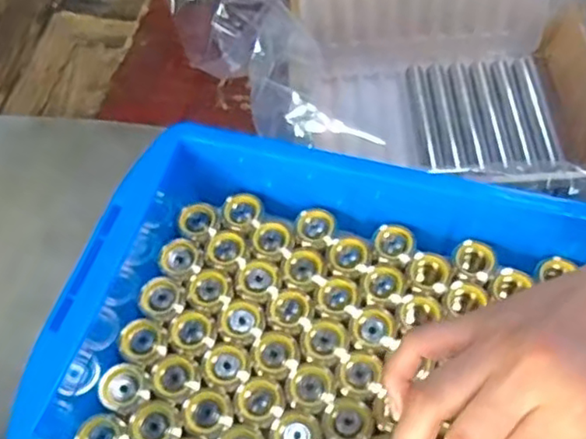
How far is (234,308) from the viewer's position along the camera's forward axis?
1.326 feet

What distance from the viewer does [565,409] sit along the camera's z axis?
0.214 metres

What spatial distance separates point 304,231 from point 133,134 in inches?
8.92

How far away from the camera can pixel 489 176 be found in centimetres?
47.0

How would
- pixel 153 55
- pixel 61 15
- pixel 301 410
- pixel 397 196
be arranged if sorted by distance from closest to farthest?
1. pixel 301 410
2. pixel 397 196
3. pixel 153 55
4. pixel 61 15

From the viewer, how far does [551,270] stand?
1.326 ft

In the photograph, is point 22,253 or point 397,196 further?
point 22,253

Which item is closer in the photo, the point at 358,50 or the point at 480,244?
the point at 480,244

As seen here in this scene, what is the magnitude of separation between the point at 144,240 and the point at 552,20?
1.315 feet

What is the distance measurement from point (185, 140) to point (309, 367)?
176 millimetres

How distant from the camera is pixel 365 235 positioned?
0.459 meters

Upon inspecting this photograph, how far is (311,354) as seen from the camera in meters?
0.386

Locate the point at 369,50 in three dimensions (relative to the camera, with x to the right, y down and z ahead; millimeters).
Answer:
(71, -153, 581)

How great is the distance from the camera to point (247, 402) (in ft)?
1.214

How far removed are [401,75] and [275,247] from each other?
24.0 cm

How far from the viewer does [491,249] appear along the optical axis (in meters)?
0.423

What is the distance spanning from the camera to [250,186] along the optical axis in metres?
0.459

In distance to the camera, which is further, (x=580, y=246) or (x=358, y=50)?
(x=358, y=50)

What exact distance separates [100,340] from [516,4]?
443mm

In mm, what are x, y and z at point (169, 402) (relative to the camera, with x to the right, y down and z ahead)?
(-76, 114, 375)

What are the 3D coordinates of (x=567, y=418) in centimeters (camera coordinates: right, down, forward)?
(10.0, 7.2, 21.3)

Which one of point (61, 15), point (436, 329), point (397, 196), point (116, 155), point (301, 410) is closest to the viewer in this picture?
point (436, 329)

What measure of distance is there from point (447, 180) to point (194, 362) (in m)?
0.200
